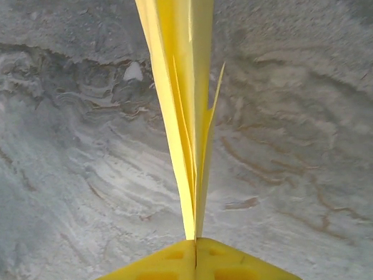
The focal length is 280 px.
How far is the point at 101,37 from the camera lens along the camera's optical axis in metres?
0.28

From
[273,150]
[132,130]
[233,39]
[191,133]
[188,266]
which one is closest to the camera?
[188,266]

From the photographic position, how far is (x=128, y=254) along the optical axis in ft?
0.74

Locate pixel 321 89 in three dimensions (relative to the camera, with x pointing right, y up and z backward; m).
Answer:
(0.087, 0.032, -0.177)

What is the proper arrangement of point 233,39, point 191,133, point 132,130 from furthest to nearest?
point 132,130 > point 233,39 > point 191,133

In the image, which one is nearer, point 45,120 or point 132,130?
point 132,130

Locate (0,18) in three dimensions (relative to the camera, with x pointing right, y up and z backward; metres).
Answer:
(-0.241, 0.158, -0.369)

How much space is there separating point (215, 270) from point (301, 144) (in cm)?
13.1

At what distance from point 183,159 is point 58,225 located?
0.23 metres

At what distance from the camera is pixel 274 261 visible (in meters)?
0.17

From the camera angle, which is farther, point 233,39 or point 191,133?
point 233,39

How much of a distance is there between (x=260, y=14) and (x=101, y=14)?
16.4 cm

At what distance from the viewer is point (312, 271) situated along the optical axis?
0.538ft

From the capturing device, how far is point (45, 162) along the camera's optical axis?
0.954 feet

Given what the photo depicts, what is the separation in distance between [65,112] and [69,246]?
0.13 meters

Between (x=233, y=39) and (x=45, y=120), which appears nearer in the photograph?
(x=233, y=39)

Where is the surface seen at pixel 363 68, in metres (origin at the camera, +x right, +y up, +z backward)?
(0.108, 0.044, -0.167)

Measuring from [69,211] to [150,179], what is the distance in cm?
9.7

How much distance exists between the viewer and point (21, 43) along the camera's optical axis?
340 millimetres

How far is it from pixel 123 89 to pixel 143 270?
0.676ft

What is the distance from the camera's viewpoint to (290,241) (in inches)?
6.79

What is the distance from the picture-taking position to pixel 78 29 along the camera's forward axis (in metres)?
0.29

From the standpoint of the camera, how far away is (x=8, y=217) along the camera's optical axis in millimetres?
307
